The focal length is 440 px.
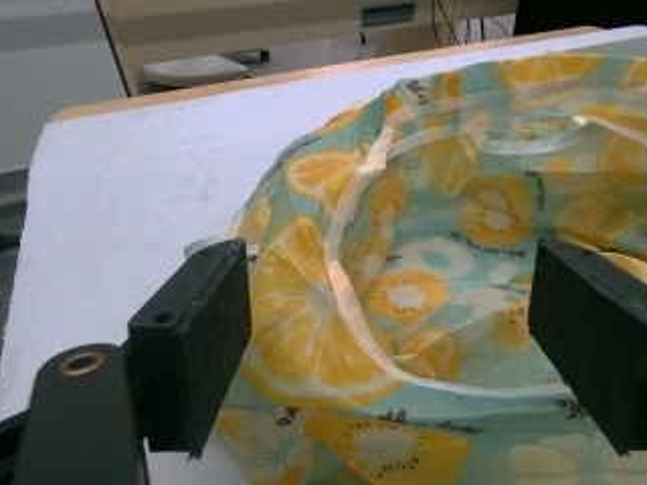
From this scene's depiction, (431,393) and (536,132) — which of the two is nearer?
(431,393)

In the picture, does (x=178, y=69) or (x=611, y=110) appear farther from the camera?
(x=178, y=69)

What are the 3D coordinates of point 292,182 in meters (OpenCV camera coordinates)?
(-0.010, -0.020, 0.149)

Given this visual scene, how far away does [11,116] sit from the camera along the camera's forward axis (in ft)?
4.065

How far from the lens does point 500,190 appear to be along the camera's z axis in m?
0.236

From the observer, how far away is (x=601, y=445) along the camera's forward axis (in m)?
0.085

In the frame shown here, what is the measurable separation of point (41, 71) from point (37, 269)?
1194 mm

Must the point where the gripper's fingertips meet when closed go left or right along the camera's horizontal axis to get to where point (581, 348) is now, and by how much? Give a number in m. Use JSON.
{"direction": "right", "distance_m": 0.031}

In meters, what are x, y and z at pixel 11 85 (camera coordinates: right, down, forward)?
(-0.824, -0.415, 1.197)

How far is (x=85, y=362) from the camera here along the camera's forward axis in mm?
63

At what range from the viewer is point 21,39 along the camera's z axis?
3.767ft

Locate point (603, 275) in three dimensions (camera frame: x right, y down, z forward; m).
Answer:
(0.049, 0.006, 0.074)

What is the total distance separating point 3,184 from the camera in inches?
52.16

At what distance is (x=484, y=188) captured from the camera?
23.7 cm

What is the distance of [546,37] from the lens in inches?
23.68

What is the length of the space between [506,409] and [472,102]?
187 mm

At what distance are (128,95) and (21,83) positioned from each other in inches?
10.31

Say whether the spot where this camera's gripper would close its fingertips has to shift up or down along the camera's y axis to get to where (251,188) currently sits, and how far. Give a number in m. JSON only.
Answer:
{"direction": "up", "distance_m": 0.042}

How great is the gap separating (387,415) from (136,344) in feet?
0.184

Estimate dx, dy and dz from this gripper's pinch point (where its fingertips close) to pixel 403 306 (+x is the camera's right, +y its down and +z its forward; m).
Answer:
(0.024, 0.029, 0.103)

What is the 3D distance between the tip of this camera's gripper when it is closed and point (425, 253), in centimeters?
13.4

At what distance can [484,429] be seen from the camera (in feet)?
0.275

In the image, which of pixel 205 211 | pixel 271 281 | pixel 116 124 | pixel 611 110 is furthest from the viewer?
pixel 116 124

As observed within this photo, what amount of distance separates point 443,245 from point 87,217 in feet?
0.792

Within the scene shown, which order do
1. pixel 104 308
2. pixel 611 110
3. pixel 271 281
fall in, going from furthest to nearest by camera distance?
1. pixel 104 308
2. pixel 611 110
3. pixel 271 281

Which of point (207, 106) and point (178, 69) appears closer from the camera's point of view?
point (207, 106)

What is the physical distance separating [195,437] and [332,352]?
3.4 centimetres
